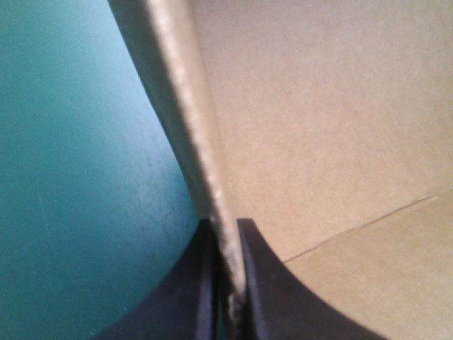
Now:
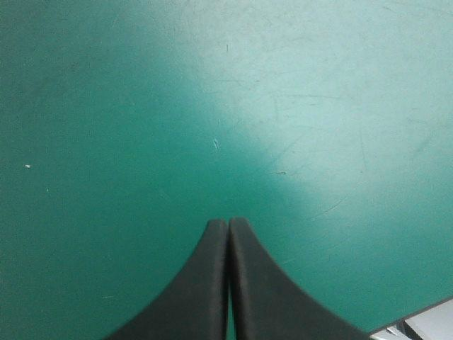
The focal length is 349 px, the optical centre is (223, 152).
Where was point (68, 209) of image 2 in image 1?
out of view
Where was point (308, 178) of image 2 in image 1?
out of view
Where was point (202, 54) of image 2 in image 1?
out of view
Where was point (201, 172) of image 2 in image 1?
out of view
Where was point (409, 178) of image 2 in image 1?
out of view
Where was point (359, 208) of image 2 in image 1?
out of view
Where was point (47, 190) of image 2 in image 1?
out of view
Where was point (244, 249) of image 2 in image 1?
on the gripper
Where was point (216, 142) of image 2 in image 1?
out of view
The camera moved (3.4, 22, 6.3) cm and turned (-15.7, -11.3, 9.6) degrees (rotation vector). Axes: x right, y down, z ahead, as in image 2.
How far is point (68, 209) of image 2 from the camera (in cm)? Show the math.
Match in image 1: out of view, so can't triangulate
Estimated depth ≈ 26.6 cm
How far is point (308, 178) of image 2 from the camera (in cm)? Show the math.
Match in image 1: out of view, so can't triangulate
Estimated depth ≈ 25.0 cm
